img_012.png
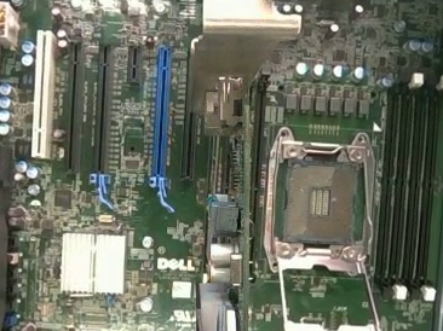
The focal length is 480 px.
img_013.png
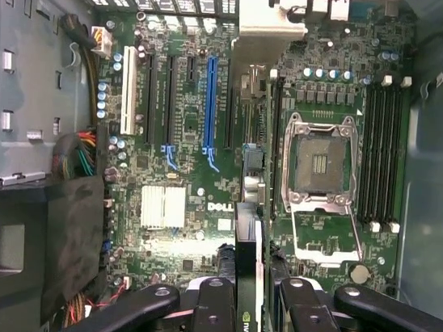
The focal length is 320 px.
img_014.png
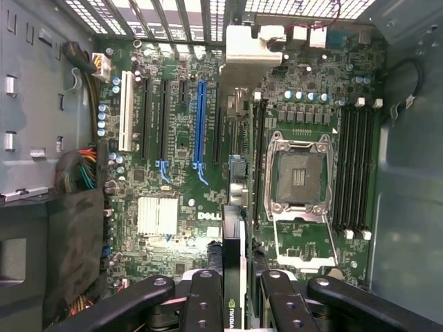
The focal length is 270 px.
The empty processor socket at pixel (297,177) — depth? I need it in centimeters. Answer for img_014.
The picture puts the empty processor socket at pixel (297,177) at a depth of 31.1 centimetres.
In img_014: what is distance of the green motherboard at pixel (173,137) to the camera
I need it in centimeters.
In camera coordinates, the green motherboard at pixel (173,137) has a depth of 30.8 centimetres.
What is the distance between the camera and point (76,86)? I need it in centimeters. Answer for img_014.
The camera sees point (76,86) at a depth of 25.8 centimetres.
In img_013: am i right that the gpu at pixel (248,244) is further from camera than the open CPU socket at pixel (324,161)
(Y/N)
N
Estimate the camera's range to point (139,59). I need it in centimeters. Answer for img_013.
The camera is separated from point (139,59) by 32.0 centimetres.
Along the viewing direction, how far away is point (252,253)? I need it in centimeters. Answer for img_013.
The range from the camera to point (252,253) is 13.0 centimetres.
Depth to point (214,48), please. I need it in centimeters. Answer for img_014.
Point (214,48) has a depth from the camera of 30.4 centimetres.
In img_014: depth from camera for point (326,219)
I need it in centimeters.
The depth of point (326,219) is 30.1 centimetres.
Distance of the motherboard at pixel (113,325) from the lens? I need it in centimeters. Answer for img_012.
Measured from the camera, the motherboard at pixel (113,325) is 32.7 centimetres away.
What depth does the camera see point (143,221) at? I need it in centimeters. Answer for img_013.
In camera coordinates, point (143,221) has a depth of 33.0 centimetres.
